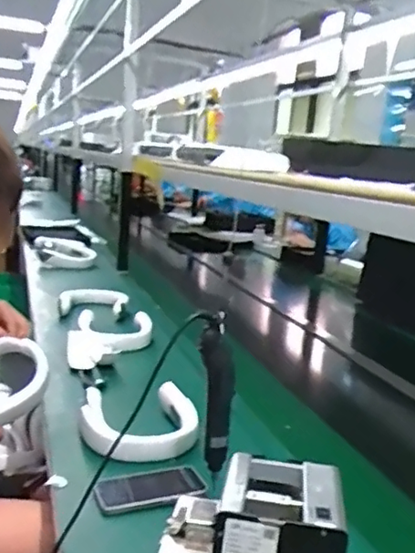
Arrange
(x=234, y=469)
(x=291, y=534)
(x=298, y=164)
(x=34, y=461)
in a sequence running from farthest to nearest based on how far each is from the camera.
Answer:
1. (x=298, y=164)
2. (x=34, y=461)
3. (x=234, y=469)
4. (x=291, y=534)

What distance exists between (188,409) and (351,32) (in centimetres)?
218.5

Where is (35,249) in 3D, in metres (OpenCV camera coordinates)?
(-0.753, -0.117, 2.616)

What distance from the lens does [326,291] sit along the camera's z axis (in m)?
2.763

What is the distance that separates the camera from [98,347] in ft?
4.513

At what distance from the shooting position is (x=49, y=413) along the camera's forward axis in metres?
1.066

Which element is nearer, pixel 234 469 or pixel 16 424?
pixel 234 469

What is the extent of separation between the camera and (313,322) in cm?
262.7

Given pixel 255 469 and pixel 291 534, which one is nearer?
pixel 291 534

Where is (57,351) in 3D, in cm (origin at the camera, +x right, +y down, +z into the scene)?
(-35.4, 17.8, 140.0)

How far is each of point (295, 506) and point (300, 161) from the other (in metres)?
1.634

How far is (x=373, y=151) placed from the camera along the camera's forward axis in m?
1.988

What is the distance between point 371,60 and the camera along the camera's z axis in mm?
2705

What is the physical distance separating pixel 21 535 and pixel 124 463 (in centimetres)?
18.1

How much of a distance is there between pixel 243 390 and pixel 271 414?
83 millimetres

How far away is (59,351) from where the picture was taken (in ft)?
4.556

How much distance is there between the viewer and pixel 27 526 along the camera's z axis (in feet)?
2.849

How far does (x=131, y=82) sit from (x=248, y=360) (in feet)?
6.043

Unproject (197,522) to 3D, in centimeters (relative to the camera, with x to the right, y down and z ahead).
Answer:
(-1.1, 26.0, 61.2)

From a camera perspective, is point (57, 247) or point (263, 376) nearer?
point (263, 376)

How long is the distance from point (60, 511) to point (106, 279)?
5.330ft

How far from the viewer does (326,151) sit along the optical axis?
6.755ft

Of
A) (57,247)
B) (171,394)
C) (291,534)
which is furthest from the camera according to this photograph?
(57,247)
